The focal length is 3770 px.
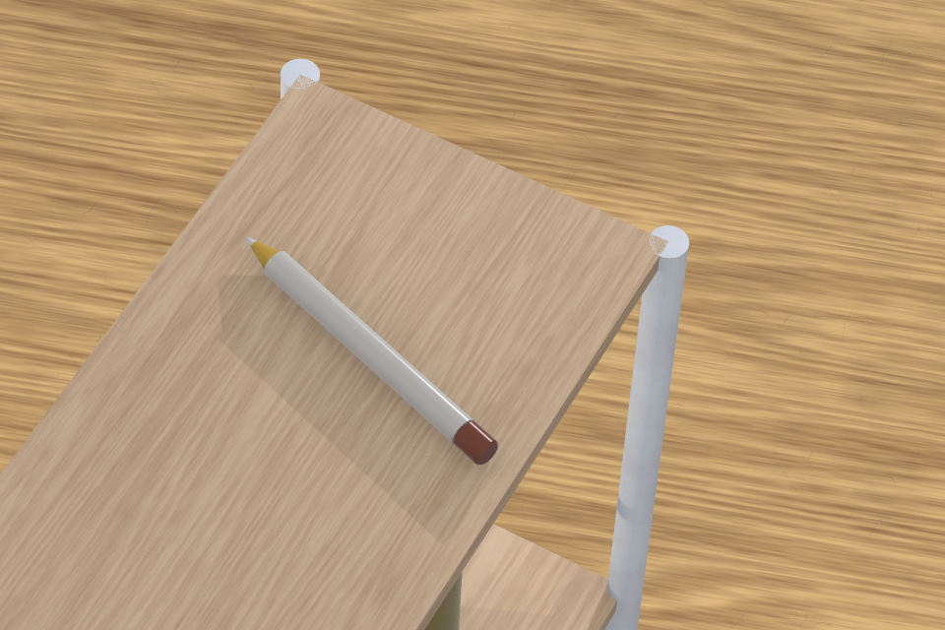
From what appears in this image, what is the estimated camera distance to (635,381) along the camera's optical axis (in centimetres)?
169.7

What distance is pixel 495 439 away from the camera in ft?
5.103

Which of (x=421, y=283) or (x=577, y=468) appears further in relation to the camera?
(x=577, y=468)

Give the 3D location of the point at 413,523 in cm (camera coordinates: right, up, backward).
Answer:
(-2.4, -8.5, -153.1)

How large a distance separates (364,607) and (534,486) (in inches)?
63.98

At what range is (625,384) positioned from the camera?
319.1 centimetres

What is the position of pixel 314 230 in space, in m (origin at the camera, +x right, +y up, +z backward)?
(-0.068, 0.036, -1.614)

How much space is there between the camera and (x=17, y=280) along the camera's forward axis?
3.233m

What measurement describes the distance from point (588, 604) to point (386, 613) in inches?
13.85

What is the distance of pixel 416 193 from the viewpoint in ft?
5.340

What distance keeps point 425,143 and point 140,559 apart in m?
0.243

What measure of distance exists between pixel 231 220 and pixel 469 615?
0.308 m

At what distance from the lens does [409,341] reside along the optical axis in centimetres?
158.3

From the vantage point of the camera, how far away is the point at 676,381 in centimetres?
319.5

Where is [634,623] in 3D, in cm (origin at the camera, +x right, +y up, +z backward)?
(8.0, -15.3, -186.7)

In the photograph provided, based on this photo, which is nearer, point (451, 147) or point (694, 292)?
point (451, 147)

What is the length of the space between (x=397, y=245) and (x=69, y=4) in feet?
6.066

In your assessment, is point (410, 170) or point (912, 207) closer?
point (410, 170)

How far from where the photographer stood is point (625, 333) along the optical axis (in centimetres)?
322.2

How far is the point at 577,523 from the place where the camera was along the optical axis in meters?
3.110

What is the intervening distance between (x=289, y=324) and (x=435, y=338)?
6.2cm
